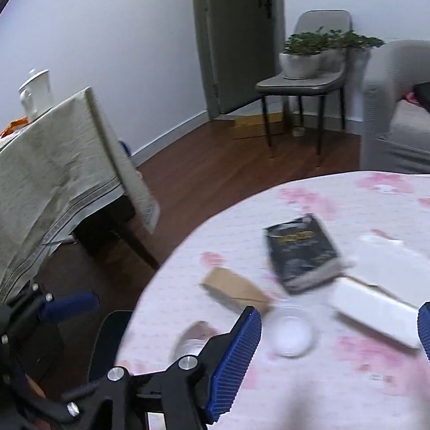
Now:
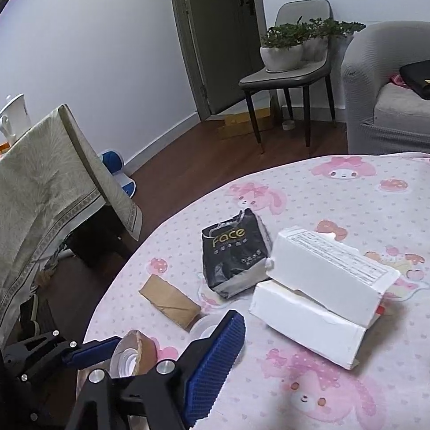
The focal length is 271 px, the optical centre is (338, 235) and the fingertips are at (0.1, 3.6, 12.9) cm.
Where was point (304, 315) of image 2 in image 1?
[384, 306]
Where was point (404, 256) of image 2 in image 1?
out of view
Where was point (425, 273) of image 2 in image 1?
out of view
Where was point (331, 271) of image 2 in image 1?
[409, 270]
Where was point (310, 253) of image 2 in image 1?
[391, 255]
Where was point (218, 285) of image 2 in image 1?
[289, 280]
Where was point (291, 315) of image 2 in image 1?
[373, 306]
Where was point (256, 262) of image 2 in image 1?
[327, 261]
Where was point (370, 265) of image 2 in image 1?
out of view
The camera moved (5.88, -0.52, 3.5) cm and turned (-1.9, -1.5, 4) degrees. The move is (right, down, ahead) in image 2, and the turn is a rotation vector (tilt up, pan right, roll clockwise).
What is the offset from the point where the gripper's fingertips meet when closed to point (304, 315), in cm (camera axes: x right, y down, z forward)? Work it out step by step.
Match in image 1: (384, 306)
Lens distortion: small
Corrected for the turn = (384, 306) rotated by (1.9, 1.5, -4) degrees = (395, 293)
Disparity in x = 395 - 304 = 91 px
Pixels from centre = 395 - 338 = 57 px
Depth = (focal length * move right - pixels from centre * move ahead) / disparity = (271 * 5.88 - 57 * 3.5) / 91 = (1593.48 - 199.5) / 91 = 1393.98 / 91 = 15.3 cm
Right of the camera: about -2.0 cm
Down from the camera: about 4.7 cm
From the fingertips = (right, down, depth) - fingertips = (-2.0, 4.7, 15.3) - (0.1, 3.6, 12.9) = (-2.1, 1.1, 2.4) cm
If I closed now, would that point be between the fingertips? no
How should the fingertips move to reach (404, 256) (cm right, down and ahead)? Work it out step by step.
Match in image 1: out of view, so can't triangulate
Depth: about 21.5 cm
Right of the camera = (x - centre x) * depth / focal length = (404 - 338) * 21.5 / 271 = 5.2 cm
Down from the camera = (y - centre y) * depth / focal length = (256 - 235) * 21.5 / 271 = 1.7 cm
From the fingertips = (right, down, depth) - fingertips = (5.2, 1.7, 21.5) - (0.1, 3.6, 12.9) = (5.1, -1.9, 8.6) cm
If I closed now, would that point be between the fingertips? no
